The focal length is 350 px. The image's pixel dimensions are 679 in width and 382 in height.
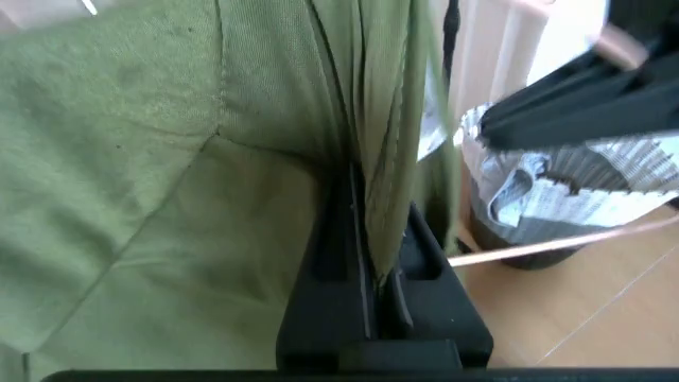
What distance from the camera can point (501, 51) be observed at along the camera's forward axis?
1.28m

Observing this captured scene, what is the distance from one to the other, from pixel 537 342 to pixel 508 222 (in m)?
0.42

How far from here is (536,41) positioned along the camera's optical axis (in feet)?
4.44

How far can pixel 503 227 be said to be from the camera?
1025mm

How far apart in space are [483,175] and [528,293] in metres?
0.48

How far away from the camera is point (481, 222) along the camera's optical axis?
1.16 m

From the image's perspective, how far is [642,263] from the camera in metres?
1.08

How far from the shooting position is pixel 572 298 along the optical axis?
3.582ft

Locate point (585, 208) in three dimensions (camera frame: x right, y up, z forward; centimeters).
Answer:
(62.0, -4.2, 85.9)

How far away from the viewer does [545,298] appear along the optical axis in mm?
1117

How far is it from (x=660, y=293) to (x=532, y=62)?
0.94 m

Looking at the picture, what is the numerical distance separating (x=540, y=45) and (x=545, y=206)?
2.737ft

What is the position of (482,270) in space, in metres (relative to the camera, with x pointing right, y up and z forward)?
(0.500, -0.266, 1.182)

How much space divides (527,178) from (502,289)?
1.685 ft

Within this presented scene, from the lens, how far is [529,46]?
1353 mm

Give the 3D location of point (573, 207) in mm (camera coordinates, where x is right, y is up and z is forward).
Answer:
(594, -39, 863)

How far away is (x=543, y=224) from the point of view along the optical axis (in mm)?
944
